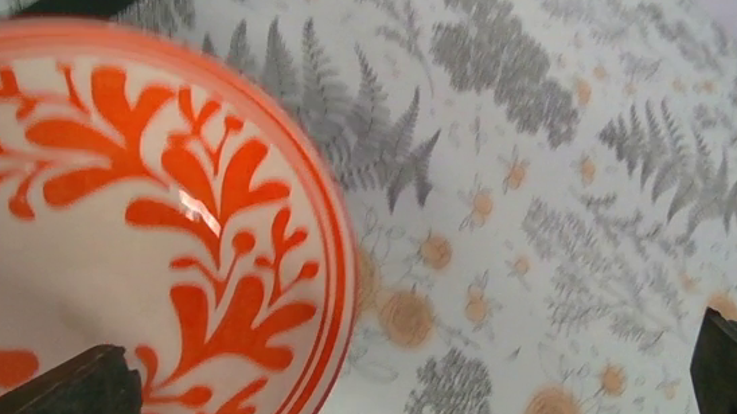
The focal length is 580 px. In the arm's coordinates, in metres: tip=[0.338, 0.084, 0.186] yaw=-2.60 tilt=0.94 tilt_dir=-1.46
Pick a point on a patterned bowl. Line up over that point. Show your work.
Patterned bowl: at (84, 198)
Spot straight below the gripper: (293, 383)
Offset right in the picture ≈ -0.056 m
Offset up in the picture ≈ 0.047 m
Picture right, in the arm's axes = (cos(yaw), sin(yaw)) = (cos(-2.60), sin(-2.60)) = (-0.857, -0.516)
Picture up, in the arm's axes = (-sin(yaw), cos(yaw)) = (0.516, -0.857)
Move = offset right * picture right + offset up * picture up = -0.056 * (-0.857, -0.516) + 0.047 * (0.516, -0.857) = (0.072, -0.011) m
New position = tip + move = (0.338, 0.084) + (0.072, -0.011) = (0.410, 0.073) m
Distance to move = sqrt(0.072^2 + (-0.011)^2) = 0.073 m
Lined up already (within 0.02 m)? 0.073 >= 0.02, so no
